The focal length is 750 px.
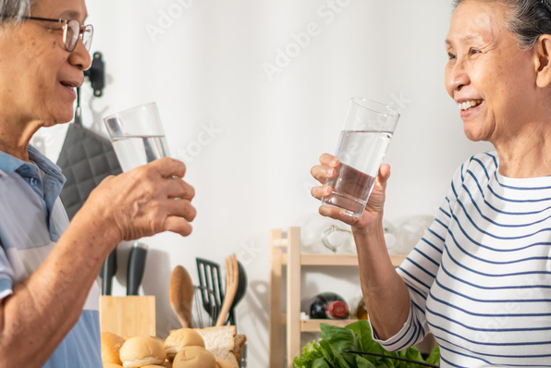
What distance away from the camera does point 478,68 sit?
1206 millimetres

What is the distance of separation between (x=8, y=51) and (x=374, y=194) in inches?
26.0

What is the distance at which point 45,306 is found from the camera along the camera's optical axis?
771 millimetres

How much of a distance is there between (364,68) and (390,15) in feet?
0.57

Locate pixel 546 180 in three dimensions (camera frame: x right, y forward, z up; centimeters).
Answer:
(42, 117, 1)

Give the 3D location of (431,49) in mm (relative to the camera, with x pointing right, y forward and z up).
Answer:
(447, 2164, 387)

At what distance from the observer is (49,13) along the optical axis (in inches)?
37.7

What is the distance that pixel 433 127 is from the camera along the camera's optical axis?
7.10ft

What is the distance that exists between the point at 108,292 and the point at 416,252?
0.93 m

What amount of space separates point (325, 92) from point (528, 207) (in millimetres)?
1033

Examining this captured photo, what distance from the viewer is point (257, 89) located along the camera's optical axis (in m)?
2.11

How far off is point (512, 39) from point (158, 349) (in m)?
1.01

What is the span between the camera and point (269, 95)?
211 cm

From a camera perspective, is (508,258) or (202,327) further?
(202,327)

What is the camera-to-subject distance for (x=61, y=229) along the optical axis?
1.06 metres

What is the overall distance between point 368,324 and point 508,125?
0.77 metres

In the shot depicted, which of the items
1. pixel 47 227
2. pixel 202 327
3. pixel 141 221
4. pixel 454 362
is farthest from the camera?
pixel 202 327

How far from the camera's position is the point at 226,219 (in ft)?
6.83

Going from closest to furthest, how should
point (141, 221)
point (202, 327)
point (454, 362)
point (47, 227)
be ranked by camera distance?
1. point (141, 221)
2. point (47, 227)
3. point (454, 362)
4. point (202, 327)

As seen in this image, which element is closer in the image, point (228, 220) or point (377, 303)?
point (377, 303)

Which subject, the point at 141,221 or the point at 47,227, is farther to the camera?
the point at 47,227

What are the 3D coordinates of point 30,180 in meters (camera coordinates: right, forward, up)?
(-0.34, 1.03, 0.00)

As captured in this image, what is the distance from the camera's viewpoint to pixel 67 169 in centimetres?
194
